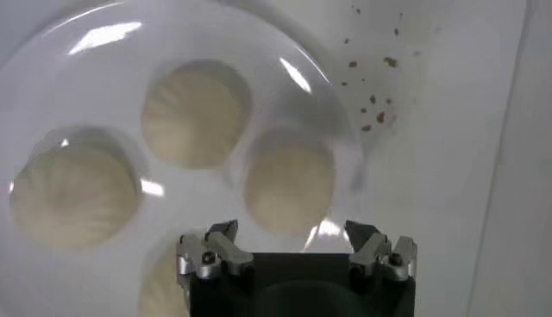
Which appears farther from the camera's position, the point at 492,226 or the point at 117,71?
the point at 492,226

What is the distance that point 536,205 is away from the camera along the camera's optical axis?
12.50 inches

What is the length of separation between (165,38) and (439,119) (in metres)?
0.286

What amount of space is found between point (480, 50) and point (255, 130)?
10.50 inches

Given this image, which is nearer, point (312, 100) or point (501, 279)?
point (312, 100)

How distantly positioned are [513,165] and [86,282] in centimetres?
45.7

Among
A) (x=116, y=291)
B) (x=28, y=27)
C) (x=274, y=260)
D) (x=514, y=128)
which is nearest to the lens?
(x=274, y=260)

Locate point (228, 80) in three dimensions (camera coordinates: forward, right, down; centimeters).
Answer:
(24.9, -4.5, -7.1)

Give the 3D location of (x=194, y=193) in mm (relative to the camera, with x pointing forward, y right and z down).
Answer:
(261, -77, 29)

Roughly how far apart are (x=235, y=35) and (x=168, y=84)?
0.070 m

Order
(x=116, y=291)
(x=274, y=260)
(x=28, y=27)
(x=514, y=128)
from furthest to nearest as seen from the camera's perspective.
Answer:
(x=514, y=128), (x=116, y=291), (x=28, y=27), (x=274, y=260)

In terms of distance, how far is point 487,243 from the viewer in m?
0.343

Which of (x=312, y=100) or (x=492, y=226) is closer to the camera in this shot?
(x=312, y=100)

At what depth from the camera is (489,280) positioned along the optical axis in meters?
0.345

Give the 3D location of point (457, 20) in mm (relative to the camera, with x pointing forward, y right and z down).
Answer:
(303, 190, -151)

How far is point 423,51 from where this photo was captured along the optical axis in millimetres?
298

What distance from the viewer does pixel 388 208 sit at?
31.2cm

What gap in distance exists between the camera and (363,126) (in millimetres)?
294

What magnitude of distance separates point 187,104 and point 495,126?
13.53 inches

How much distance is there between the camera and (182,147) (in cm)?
25.1

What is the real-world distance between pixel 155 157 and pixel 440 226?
317mm

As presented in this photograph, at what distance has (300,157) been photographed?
273 mm

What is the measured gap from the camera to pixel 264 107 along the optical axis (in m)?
0.260
